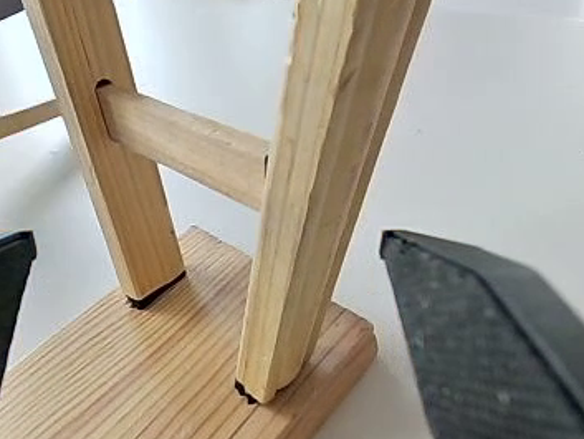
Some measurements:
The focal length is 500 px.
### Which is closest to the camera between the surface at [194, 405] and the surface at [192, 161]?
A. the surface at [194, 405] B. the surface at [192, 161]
B

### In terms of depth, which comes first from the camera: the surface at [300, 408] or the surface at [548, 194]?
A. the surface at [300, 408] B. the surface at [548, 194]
A

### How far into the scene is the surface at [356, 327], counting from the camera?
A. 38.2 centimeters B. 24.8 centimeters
B

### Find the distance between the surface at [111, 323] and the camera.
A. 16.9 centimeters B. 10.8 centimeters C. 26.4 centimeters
C

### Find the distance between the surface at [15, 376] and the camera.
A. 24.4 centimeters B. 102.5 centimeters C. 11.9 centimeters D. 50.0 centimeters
A

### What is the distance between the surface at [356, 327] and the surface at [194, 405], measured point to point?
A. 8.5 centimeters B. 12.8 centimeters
A

